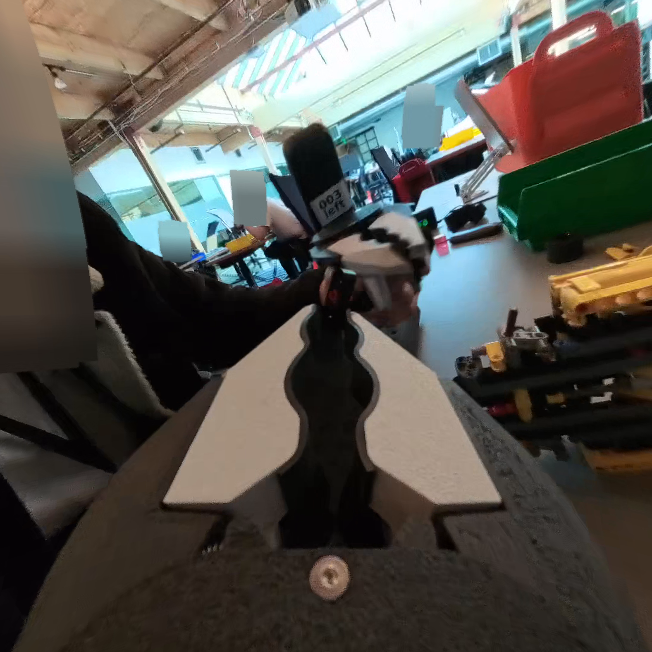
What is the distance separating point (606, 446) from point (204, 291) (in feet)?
1.60

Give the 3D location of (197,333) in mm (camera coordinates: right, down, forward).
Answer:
(-190, 13, 498)

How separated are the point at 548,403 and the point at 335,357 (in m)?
0.25

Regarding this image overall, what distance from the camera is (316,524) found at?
223mm

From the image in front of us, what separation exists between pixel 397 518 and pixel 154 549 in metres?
0.05

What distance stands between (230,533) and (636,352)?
0.677 feet

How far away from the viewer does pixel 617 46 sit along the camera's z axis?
2.713 ft

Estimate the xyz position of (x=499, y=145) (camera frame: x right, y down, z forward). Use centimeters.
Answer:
(49.9, -51.5, 98.2)

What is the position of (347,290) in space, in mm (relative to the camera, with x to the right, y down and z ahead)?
(10, -15, 145)

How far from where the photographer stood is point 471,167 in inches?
118.36

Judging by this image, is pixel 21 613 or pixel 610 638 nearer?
pixel 610 638

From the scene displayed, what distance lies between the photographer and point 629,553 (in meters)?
0.16

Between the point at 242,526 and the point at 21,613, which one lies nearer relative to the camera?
the point at 242,526

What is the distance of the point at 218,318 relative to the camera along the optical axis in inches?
19.97

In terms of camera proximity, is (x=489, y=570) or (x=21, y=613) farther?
(x=21, y=613)

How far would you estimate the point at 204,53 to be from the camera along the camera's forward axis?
466.6 centimetres

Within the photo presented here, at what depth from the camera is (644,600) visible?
0.14 metres

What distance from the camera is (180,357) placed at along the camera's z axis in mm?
479

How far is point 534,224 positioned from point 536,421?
423mm

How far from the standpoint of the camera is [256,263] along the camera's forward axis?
4.96 m

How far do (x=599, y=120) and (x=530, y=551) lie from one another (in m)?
1.22
